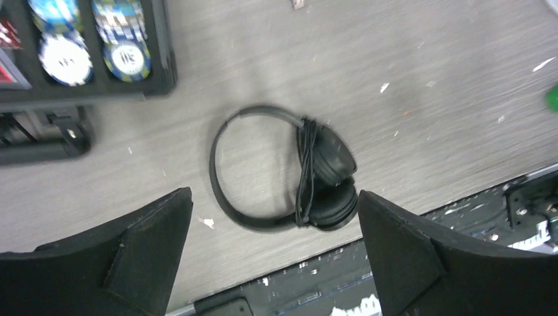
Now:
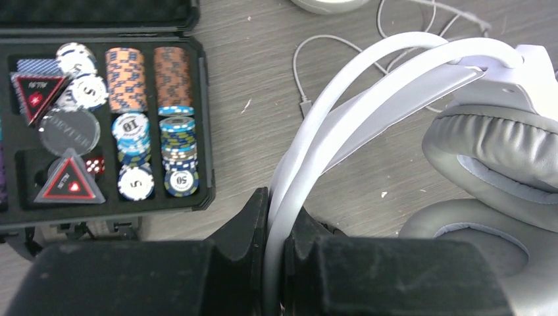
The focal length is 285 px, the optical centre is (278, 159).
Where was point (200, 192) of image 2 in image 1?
[154, 76]
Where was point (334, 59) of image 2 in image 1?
out of view
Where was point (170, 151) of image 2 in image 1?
[106, 14]
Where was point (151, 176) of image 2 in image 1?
[86, 53]
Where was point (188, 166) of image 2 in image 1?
[134, 38]
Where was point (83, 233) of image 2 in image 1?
[12, 129]
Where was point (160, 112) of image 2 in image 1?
out of view
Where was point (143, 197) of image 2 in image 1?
[80, 82]
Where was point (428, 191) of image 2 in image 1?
[436, 86]
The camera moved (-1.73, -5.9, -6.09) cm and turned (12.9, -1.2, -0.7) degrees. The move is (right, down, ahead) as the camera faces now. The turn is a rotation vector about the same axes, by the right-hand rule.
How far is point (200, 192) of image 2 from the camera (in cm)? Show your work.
In image 1: (154, 76)
Lens distortion: small
With the camera's turn undone = (154, 76) rotated by (-12.9, 1.2, 0.7) degrees = (166, 141)
Disparity in y = 141 - 192 = -51 px
Pixels from centre = 141 - 159 = -18 px
Depth = (focal length * move down - pixels from centre * move ahead) / disparity = (285 * (-5.9) - (-18) * (-6.09)) / (-51) = (-1681.5 - 109.62) / (-51) = -1791.12 / (-51) = 35.1 cm
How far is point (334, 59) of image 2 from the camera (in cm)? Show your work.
In image 1: out of view, so can't triangulate
Depth by eye ~ 41.5 cm
